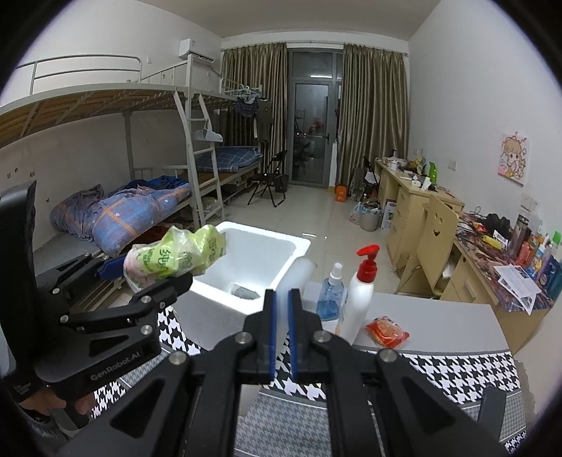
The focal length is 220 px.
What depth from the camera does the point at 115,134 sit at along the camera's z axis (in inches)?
63.72

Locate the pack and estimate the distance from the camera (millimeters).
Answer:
(172, 258), 131 millimeters

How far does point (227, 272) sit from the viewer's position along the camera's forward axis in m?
0.408

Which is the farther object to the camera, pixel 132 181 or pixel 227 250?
pixel 132 181

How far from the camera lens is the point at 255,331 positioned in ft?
0.277

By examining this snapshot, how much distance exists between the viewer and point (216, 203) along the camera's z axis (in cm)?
222.4

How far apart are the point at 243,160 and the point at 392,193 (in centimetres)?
216.2

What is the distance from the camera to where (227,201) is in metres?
3.063

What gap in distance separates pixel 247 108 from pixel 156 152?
52.43 inches

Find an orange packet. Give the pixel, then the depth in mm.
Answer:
[386, 330], 341 mm

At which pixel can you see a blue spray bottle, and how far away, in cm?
[328,295], 37.2 cm

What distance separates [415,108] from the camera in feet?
7.732

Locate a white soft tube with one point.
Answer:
(292,281)

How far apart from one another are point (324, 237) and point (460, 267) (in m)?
1.574

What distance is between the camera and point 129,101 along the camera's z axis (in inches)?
49.84

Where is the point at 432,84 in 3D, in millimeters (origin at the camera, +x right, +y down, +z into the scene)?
(1893, -1940, 1637)

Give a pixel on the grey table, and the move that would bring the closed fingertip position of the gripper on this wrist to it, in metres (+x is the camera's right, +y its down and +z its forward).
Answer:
[439, 323], offset (0.357, 0.154, 0.233)

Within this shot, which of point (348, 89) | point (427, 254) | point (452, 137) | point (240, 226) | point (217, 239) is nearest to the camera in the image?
point (217, 239)

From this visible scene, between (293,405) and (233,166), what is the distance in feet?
9.974

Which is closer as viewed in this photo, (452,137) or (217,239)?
(217,239)

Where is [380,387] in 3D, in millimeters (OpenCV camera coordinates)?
(35, 51, 56)

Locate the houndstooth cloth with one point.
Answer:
[457,373]

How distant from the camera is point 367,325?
0.376 m
